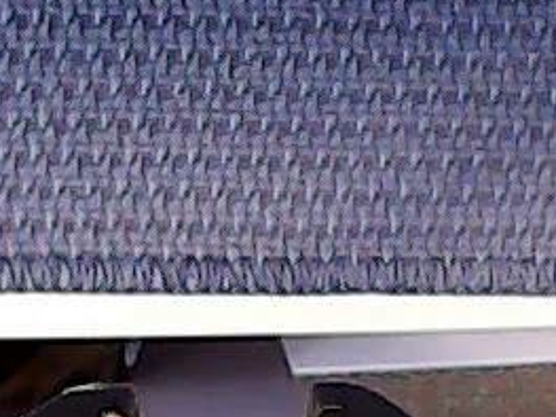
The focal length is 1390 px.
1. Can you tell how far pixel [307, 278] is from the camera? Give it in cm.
33.0 cm.
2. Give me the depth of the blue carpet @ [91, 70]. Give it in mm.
320 mm.
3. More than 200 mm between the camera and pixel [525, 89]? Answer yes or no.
Yes.
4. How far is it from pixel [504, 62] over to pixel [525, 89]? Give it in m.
0.008 m.
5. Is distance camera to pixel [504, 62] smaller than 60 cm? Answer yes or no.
Yes.
